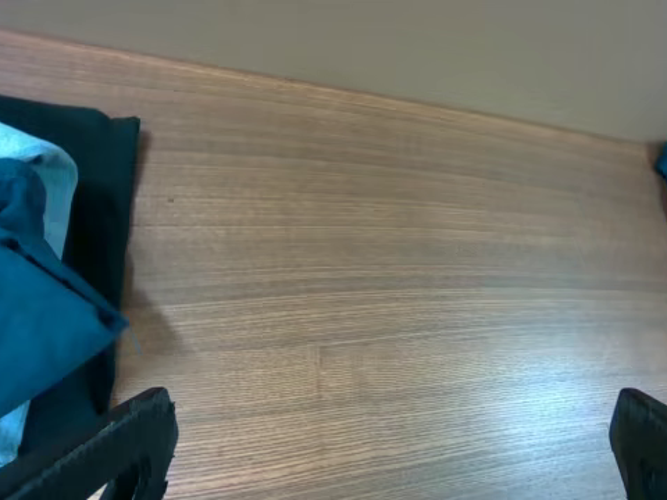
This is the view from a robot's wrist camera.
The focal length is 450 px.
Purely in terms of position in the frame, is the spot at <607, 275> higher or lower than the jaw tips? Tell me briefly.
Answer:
The spot at <607, 275> is higher in the frame.
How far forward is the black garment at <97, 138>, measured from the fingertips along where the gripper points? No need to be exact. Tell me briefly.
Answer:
29 cm from the fingertips.
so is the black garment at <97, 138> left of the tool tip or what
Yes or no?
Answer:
Yes
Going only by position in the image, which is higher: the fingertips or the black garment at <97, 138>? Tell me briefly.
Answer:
The black garment at <97, 138> is higher in the image.
